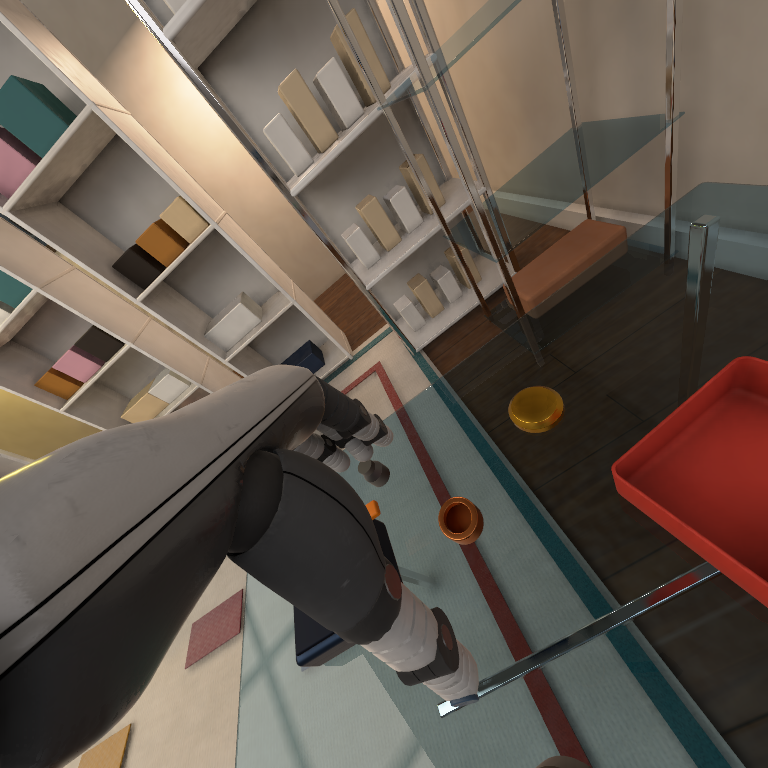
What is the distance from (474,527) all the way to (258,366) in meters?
2.075

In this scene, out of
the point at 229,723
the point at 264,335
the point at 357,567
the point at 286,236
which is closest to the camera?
the point at 357,567

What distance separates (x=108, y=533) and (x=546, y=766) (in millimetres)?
340

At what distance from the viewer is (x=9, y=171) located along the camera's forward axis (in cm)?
123.9

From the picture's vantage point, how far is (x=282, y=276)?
189.4 cm

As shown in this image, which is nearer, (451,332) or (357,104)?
(357,104)

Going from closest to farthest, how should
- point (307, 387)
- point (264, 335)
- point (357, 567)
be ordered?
point (357, 567)
point (307, 387)
point (264, 335)

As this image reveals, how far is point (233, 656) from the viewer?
1.308 meters

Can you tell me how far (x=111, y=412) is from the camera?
7.280 feet

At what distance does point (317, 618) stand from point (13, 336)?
3017 millimetres

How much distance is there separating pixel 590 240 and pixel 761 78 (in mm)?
509

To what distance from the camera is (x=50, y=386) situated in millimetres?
1945

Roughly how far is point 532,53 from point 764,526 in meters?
1.749

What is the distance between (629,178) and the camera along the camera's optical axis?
121.5 cm

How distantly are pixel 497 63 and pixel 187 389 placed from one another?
2567mm

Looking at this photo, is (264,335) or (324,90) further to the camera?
(264,335)

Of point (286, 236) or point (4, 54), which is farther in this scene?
point (286, 236)

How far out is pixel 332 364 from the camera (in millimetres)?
2128

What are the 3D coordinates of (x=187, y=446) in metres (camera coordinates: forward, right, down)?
(0.082, -0.052, 0.017)

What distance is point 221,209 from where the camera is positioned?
1.703 meters

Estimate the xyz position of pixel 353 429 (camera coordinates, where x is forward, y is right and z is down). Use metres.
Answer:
(0.224, -0.022, 0.033)

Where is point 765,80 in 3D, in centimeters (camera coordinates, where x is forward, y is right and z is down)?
(74.8, 93.2, -74.2)

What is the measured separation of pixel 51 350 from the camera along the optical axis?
2.070 m
